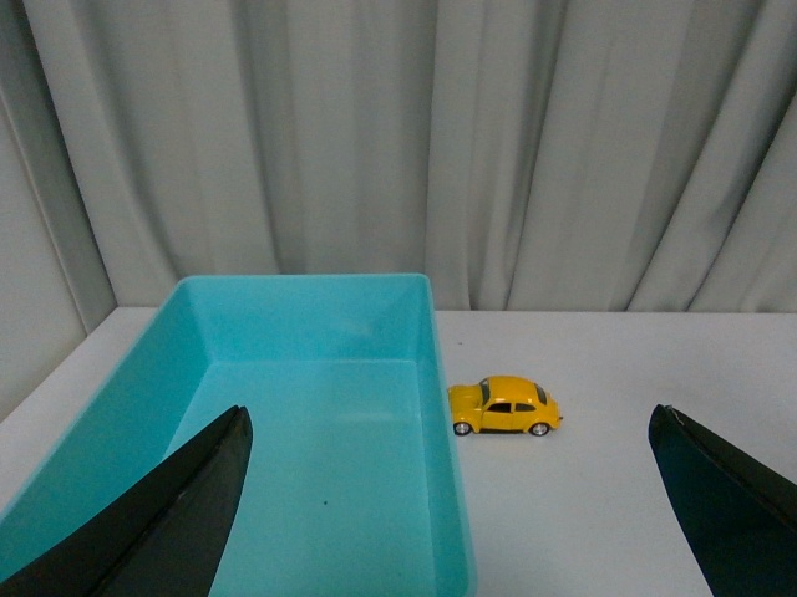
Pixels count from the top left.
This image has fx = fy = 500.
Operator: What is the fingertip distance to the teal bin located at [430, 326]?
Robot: Measured at the fingertips, my distance to the teal bin located at [430, 326] is 32 cm.
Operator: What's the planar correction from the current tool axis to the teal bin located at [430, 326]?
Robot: In the end effector's frame, pointing the fingers straight at the teal bin located at [430, 326] calls for a shift of 2 cm to the right and 15 cm down.
